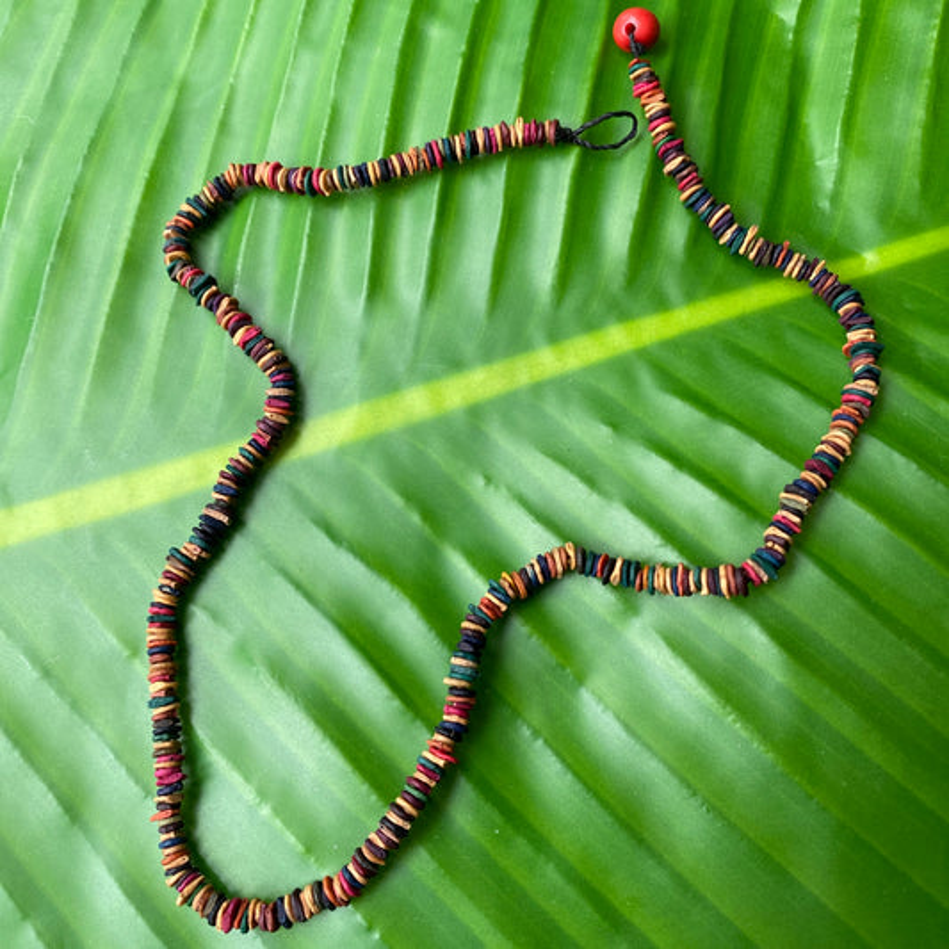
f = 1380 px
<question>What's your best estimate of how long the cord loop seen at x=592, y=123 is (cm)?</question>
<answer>1.5 centimetres</answer>
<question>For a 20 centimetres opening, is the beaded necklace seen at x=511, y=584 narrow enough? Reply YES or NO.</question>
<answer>YES</answer>
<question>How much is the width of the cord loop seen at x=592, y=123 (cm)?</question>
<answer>0.6 centimetres</answer>
